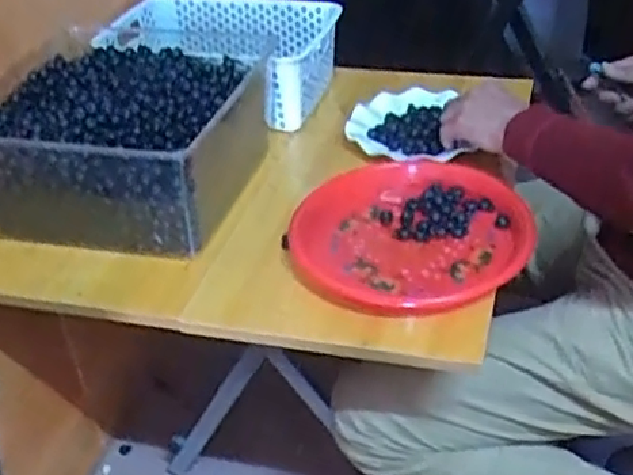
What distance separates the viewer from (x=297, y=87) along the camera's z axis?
104.5 centimetres

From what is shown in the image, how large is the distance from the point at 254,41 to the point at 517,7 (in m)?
1.011

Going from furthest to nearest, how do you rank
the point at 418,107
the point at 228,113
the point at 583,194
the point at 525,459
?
the point at 418,107 → the point at 228,113 → the point at 525,459 → the point at 583,194

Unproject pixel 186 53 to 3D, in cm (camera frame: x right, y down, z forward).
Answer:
(-16.4, -23.2, 102.9)

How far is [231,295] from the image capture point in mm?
858

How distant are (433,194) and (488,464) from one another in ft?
1.007

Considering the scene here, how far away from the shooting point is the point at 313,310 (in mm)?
825

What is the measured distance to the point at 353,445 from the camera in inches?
35.42

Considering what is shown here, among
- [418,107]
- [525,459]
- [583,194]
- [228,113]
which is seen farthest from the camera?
[418,107]

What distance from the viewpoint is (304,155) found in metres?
1.111

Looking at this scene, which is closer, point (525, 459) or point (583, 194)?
point (583, 194)

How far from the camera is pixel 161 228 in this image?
2.823 feet

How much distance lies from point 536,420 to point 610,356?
10.6 centimetres

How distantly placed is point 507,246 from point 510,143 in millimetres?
109

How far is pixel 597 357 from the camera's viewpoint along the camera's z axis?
831 millimetres

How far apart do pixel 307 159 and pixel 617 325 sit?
47.5 centimetres

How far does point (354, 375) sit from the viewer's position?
885 millimetres

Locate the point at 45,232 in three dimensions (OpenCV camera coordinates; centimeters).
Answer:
(-30.3, -0.5, 91.9)

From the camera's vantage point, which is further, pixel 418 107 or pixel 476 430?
pixel 418 107

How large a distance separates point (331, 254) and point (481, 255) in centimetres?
15.7

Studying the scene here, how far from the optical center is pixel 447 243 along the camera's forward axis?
84.8 cm

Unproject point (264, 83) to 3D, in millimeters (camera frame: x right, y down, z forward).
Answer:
(-64, -193, 1017)

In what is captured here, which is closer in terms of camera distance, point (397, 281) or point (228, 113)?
point (397, 281)
